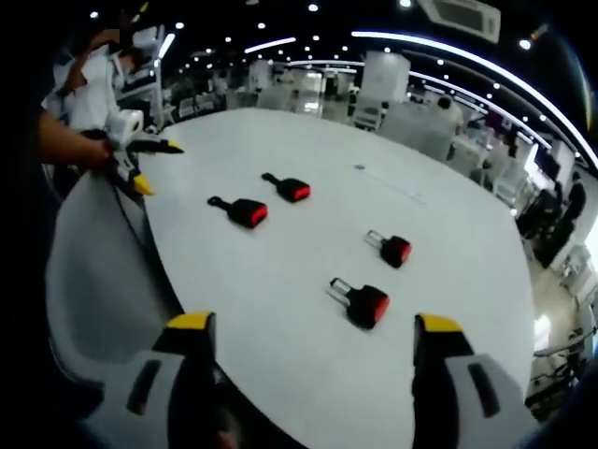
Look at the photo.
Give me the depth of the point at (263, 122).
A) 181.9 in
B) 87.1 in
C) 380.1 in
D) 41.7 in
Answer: D
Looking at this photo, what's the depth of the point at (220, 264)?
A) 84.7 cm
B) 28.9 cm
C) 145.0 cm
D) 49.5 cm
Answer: B
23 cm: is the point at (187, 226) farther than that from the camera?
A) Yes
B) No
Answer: A
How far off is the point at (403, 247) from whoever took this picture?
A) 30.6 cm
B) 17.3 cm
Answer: A
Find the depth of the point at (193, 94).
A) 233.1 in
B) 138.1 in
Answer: B
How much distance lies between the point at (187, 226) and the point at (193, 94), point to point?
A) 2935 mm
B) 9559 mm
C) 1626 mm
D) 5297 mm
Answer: D
